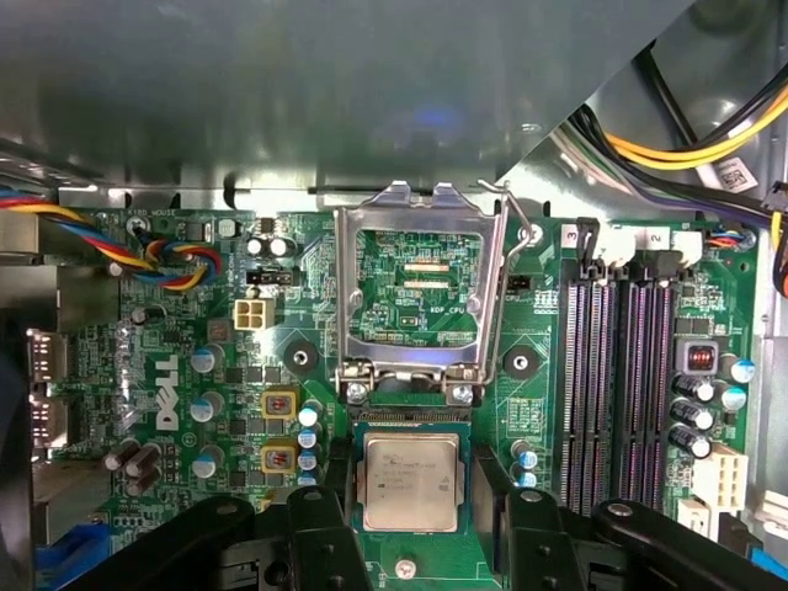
Give an estimate of the distance between the green motherboard at pixel column 159, row 368 and the small flat square silver-topped cpu at pixel column 409, row 482. Reply in plain English.
Answer:
As the crow flies, the green motherboard to the small flat square silver-topped cpu is 9.3 centimeters.
How wide must the gripper open to fit around the small flat square silver-topped cpu? Reply in plain English.
Answer:
A gripper closing on the small flat square silver-topped cpu needs an opening of about 3.2 centimeters.
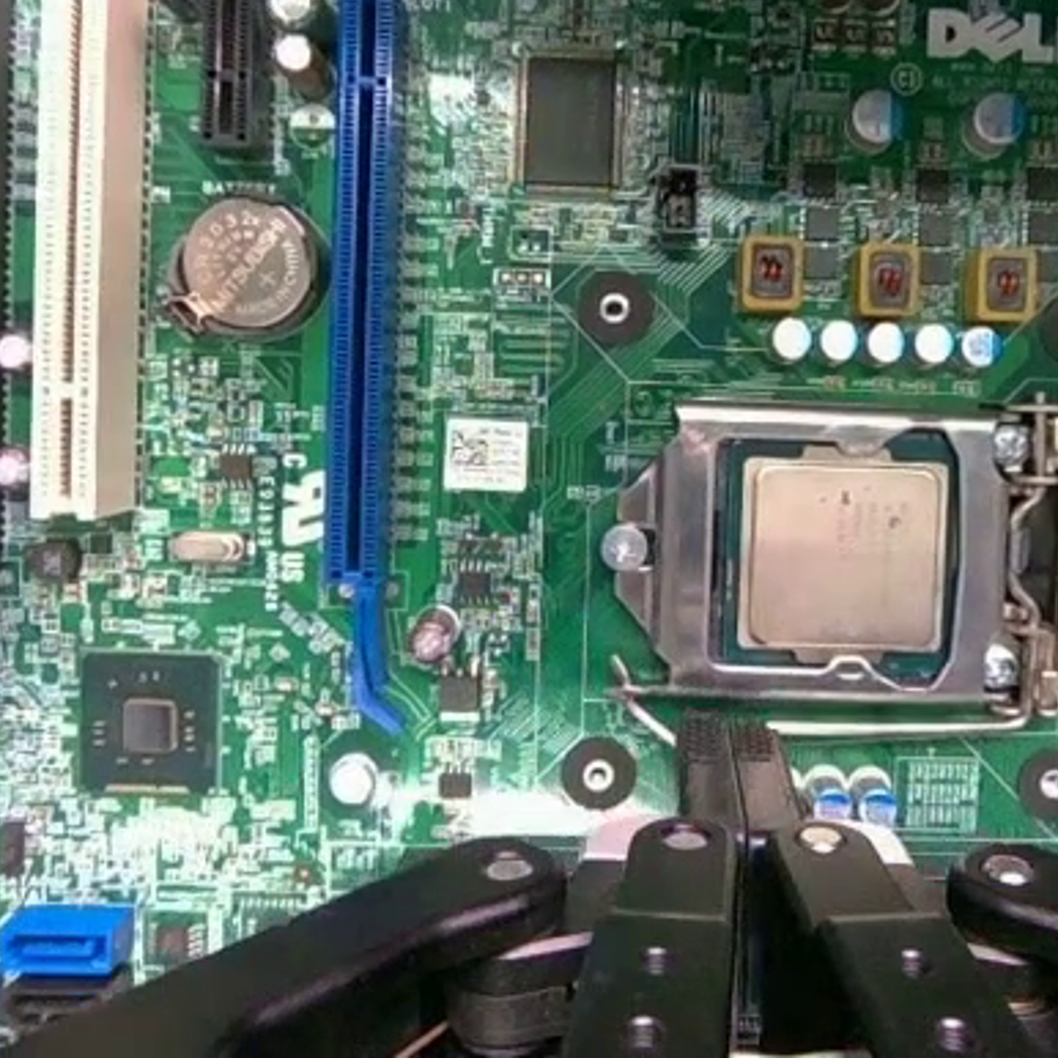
Give an estimate of the distance between the round coin battery at pixel column 253, row 256 and the cpu at pixel column 842, row 549. Reply in plain English.
Answer:
As the crow flies, the round coin battery to the cpu is 10.2 centimeters.
How wide must the gripper open to fit around the round coin battery? Reply in plain English.
Answer:
A gripper closing on the round coin battery needs an opening of about 2.3 centimeters.
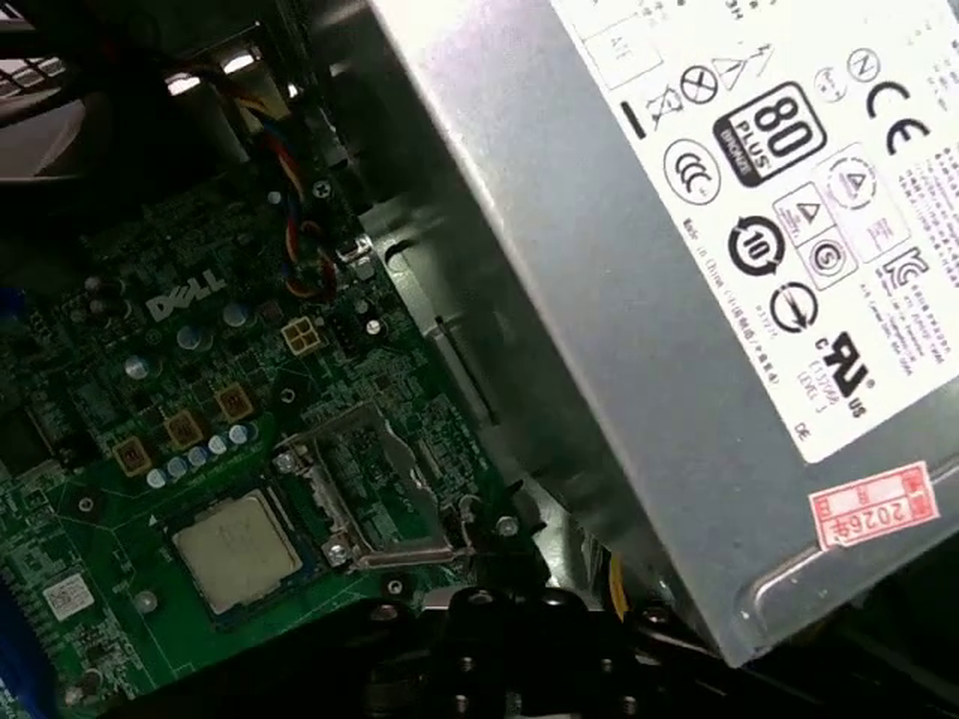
Give an estimate of the distance between the cpu at pixel column 236, row 550 and the grey power supply at pixel column 675, row 298. Reply in plain English.
Answer:
As the crow flies, the cpu to the grey power supply is 17.6 centimeters.
How wide must the gripper open to fit around the cpu? Reply in plain English.
Answer:
A gripper closing on the cpu needs an opening of about 3.3 centimeters.
